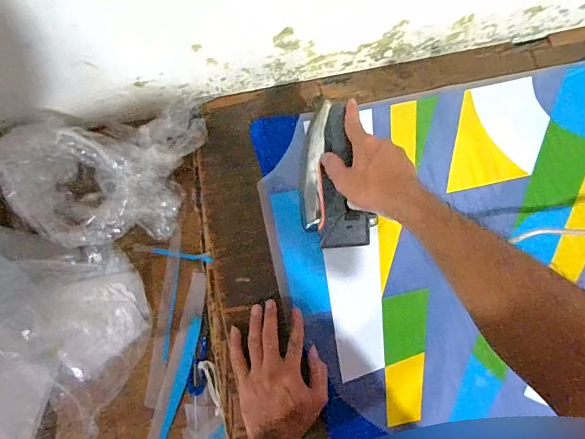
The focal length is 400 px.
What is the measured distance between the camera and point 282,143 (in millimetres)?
614

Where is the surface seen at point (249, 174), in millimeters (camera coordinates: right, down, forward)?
(-65, -66, 595)

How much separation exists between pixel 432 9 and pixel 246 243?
0.407 meters

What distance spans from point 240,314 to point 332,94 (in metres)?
0.359

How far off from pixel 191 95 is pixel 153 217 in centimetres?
19.3

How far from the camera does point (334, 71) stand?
0.641 meters

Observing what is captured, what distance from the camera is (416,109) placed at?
2.079 feet

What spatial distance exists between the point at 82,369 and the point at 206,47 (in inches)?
18.05

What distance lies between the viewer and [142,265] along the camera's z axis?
1.930ft

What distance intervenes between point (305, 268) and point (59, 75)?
411mm

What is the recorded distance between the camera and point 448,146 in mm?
620

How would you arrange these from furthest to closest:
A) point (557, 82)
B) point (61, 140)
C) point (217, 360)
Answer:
point (557, 82) → point (217, 360) → point (61, 140)

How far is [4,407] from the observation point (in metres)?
0.490

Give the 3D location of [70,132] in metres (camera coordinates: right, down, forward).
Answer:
(-0.277, -0.108, 0.499)

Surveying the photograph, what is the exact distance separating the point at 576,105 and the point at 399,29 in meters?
0.308

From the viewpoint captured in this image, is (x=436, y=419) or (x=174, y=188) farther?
(x=174, y=188)

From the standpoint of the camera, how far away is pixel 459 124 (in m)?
0.629

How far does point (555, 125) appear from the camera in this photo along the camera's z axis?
63.9 centimetres

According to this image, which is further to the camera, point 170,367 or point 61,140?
point 170,367

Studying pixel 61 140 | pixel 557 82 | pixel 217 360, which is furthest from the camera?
pixel 557 82

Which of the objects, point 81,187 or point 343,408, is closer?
point 343,408

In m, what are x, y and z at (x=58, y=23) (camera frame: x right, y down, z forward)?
(-0.258, -0.216, 0.444)

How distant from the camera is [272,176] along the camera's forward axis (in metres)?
0.597
